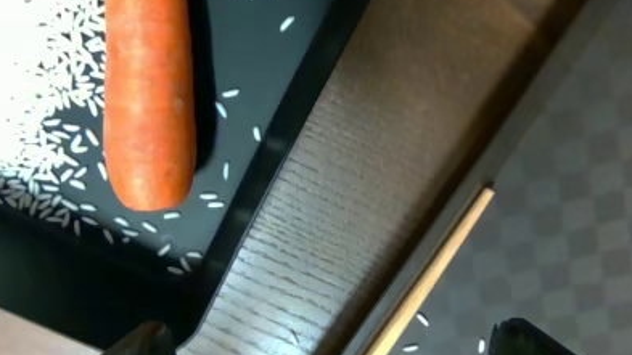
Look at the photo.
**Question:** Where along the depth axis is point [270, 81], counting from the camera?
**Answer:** 192 mm

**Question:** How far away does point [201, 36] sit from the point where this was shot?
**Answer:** 189 mm

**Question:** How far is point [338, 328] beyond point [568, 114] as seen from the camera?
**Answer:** 33 mm

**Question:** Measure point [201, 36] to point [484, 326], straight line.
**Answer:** 163 mm

